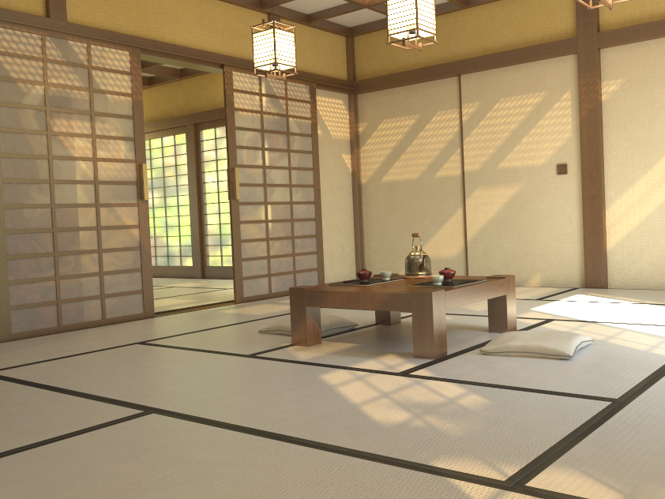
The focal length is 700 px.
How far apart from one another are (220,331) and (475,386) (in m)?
2.39

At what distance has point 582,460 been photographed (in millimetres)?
2055

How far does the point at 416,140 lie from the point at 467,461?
601 cm

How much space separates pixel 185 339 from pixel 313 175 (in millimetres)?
3332

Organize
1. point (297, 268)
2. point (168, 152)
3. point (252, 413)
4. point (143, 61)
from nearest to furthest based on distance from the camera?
point (252, 413)
point (297, 268)
point (143, 61)
point (168, 152)

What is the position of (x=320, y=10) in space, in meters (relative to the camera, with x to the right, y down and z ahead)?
(-0.13, -2.55, 7.46)

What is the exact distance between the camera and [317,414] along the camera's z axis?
269cm

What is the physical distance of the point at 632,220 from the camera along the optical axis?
636 centimetres

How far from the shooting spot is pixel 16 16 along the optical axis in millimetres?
5088

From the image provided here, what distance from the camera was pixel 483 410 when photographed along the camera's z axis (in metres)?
2.64

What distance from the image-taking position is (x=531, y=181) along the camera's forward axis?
695 cm

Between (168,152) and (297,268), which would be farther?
(168,152)

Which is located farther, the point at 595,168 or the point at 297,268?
the point at 297,268

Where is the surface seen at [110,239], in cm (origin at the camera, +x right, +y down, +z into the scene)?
(-177, -8, 564)

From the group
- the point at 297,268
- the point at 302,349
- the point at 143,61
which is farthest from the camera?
the point at 143,61

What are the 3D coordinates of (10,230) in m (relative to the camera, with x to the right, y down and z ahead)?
(-2.28, -0.14, 5.01)

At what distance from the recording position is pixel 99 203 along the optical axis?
18.2 ft

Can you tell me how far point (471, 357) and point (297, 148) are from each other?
4.23 m

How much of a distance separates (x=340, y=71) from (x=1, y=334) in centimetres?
479

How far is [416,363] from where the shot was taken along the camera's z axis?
3.54 m

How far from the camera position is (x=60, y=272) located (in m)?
5.30

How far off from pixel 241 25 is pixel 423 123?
223cm

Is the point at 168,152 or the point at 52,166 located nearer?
the point at 52,166
